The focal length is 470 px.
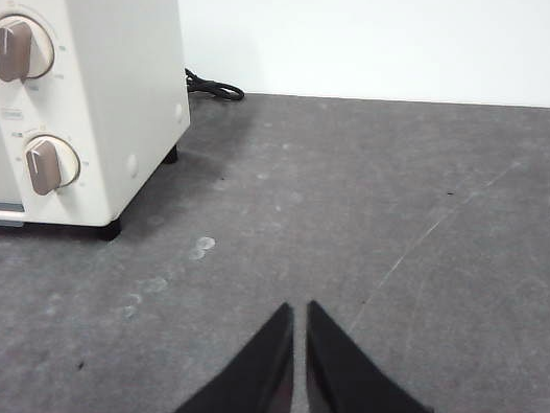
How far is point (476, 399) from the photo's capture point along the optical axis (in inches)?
9.90

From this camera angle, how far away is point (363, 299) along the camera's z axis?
0.320m

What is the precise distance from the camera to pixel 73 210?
0.343 metres

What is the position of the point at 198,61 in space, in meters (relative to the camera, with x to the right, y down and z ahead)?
(-0.112, -0.214, 0.700)

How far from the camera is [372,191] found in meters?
0.452

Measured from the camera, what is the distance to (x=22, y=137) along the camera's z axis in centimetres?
31.8

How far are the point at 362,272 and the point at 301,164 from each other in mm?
189

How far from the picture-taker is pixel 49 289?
33.0 cm

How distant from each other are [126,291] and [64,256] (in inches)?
2.67

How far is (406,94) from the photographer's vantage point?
0.690 m

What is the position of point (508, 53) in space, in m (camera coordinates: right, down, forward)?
(0.325, -0.212, 0.643)

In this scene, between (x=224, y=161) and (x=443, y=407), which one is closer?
(x=443, y=407)

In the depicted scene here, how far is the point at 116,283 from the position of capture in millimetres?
334

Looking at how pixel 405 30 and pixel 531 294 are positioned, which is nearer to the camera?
pixel 531 294

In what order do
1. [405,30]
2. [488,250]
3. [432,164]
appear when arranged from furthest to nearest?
1. [405,30]
2. [432,164]
3. [488,250]

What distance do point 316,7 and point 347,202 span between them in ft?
1.109

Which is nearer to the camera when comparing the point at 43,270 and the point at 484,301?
the point at 484,301

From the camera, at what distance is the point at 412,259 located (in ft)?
1.175

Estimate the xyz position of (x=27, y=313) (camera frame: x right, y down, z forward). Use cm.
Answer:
(-15.7, 6.8, 30.9)

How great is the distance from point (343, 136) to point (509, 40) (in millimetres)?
282

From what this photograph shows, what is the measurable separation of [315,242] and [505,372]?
6.47 inches

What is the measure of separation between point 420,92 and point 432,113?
0.052 meters

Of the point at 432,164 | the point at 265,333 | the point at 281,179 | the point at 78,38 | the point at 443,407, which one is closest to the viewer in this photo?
the point at 265,333
